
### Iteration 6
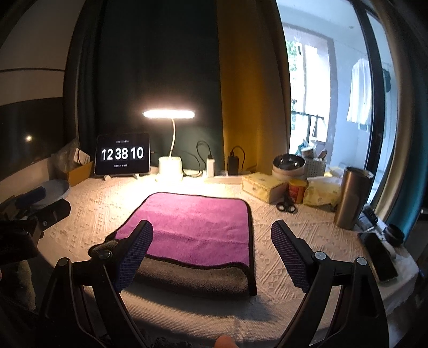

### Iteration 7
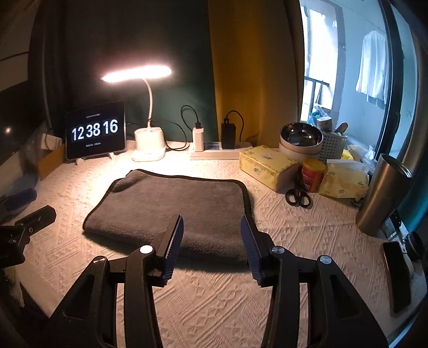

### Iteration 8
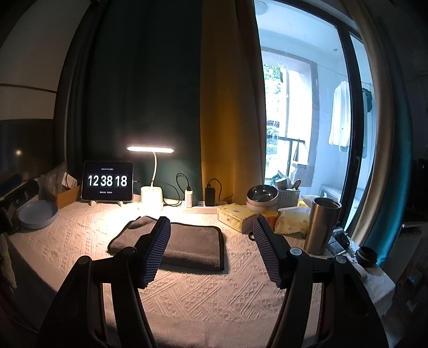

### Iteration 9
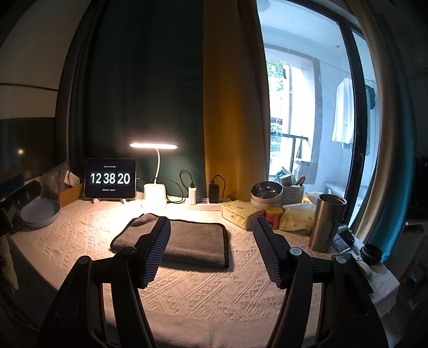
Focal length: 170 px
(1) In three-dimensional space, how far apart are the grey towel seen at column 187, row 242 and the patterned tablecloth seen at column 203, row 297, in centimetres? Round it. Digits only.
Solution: 18
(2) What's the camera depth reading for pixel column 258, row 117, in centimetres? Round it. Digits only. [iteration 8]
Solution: 60
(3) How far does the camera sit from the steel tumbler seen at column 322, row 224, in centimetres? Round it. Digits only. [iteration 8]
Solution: 34
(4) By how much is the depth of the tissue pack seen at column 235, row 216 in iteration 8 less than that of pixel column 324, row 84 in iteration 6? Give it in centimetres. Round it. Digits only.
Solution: 115
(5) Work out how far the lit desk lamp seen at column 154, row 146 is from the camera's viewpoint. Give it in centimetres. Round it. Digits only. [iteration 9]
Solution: 51
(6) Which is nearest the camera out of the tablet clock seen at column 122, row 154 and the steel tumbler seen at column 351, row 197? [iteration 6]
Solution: steel tumbler
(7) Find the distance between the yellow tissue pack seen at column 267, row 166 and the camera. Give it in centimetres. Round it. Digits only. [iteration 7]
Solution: 34
